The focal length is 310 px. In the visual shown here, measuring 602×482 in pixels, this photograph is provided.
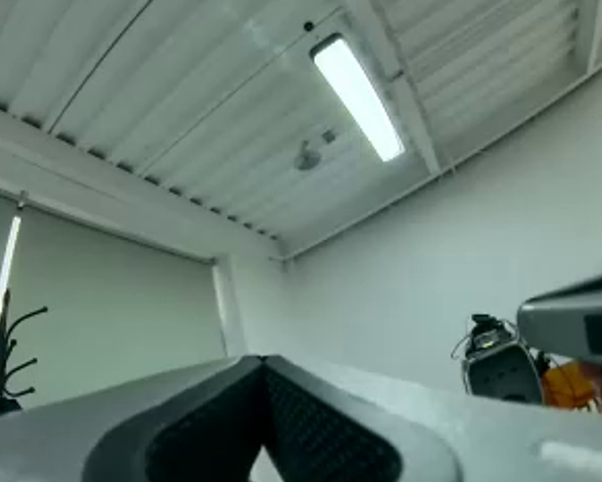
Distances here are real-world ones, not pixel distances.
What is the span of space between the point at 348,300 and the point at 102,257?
7.730 feet

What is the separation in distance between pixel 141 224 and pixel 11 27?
5.108 feet

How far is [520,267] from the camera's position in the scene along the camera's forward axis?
2.59 m

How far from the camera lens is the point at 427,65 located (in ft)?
6.50

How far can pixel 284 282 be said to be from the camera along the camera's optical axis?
11.540 ft

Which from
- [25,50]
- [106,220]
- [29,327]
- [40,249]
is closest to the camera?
[25,50]

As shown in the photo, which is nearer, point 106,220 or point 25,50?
point 25,50

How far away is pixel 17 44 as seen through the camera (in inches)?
38.72

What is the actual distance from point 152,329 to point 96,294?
0.46 m

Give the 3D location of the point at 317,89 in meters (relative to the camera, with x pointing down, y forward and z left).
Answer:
(-0.987, 1.916, -0.130)

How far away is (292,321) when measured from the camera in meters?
3.29

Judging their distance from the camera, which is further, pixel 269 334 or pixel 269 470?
pixel 269 334

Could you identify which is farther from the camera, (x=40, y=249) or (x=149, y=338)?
(x=149, y=338)

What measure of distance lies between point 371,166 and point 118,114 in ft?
7.18

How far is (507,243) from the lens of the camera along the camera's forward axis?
2.69 metres

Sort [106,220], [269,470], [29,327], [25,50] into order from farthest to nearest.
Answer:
[269,470] > [106,220] > [29,327] > [25,50]

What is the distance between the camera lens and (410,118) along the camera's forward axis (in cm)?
215.4

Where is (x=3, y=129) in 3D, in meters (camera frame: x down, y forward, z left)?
(-0.601, 1.234, 1.696)

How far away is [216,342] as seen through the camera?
2465mm

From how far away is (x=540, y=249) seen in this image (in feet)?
8.33

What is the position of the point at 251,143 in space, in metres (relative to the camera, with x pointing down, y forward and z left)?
(-0.703, 2.164, 0.351)

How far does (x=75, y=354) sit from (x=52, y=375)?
179 mm

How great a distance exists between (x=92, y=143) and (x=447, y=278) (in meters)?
3.14
